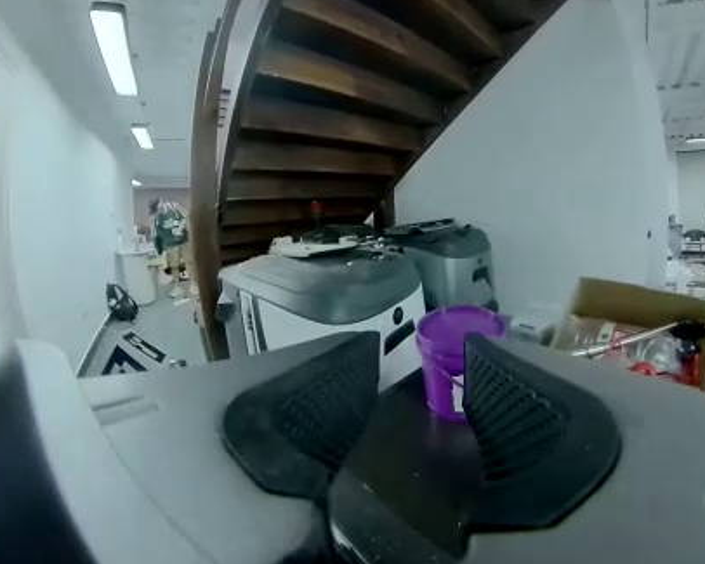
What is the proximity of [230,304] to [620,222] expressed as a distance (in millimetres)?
1677

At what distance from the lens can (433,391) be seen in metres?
0.478

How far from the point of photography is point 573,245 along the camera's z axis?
3.360ft

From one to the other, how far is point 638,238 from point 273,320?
1538 millimetres

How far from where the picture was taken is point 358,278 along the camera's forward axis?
2.327ft

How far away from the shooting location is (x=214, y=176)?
1.435m

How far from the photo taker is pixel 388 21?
0.743m

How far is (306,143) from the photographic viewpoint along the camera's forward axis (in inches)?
54.92

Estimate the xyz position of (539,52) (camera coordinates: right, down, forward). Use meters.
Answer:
(0.931, -1.167, 0.783)

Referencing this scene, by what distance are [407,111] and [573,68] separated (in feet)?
3.106

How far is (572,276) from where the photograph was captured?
3.539ft

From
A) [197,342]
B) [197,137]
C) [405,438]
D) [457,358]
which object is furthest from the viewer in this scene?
[197,342]

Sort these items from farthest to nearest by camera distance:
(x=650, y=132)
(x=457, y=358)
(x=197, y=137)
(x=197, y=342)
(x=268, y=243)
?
1. (x=197, y=342)
2. (x=268, y=243)
3. (x=197, y=137)
4. (x=650, y=132)
5. (x=457, y=358)

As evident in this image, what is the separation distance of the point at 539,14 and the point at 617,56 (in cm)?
48.4

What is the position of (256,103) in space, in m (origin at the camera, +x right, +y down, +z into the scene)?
(-0.477, -0.757, 1.008)

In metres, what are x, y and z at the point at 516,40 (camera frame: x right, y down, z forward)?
(0.826, -1.268, 0.820)

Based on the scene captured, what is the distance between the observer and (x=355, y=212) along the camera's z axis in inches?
85.25

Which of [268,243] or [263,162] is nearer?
[263,162]

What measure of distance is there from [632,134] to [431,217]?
1.311 metres

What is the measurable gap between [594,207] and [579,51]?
0.841m

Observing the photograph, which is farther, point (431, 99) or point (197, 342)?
point (197, 342)

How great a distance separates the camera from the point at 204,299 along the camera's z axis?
5.298 ft

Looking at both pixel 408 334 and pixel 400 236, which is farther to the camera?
pixel 400 236
